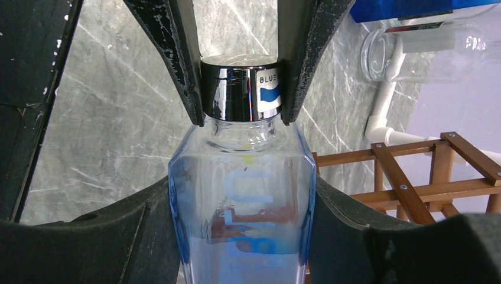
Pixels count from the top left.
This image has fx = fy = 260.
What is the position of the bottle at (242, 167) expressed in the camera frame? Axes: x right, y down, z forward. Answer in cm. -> (-0.5, 1.0, 9.9)
